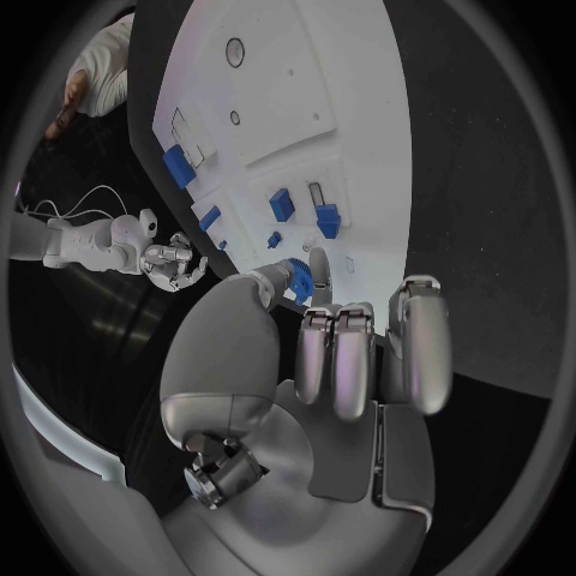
Between the surface at (x=214, y=225) and the surface at (x=247, y=216), what's closest to the camera? Answer: the surface at (x=247, y=216)
At what distance from the camera does the surface at (x=205, y=181) appear? (in centimetres) No need to be exact. Answer: about 23 centimetres
Which one is farther, camera-wise: the surface at (x=353, y=228) or the surface at (x=307, y=293)? Answer: the surface at (x=307, y=293)
What distance separates the surface at (x=343, y=215) from the camera? (in centimetres) No need to be exact. Answer: about 13 centimetres
Compute the depth of the surface at (x=420, y=269) in camera coordinates. (in centimetres) No need to be exact. Answer: about 13 centimetres
Estimate the distance that separates the surface at (x=307, y=293) and the surface at (x=353, y=228). (in centimetres) No need to be exact. Answer: about 12 centimetres
how far is the surface at (x=420, y=269) from the surface at (x=343, y=215) in real life
(in centimetres) No need to be exact. Answer: about 9 centimetres
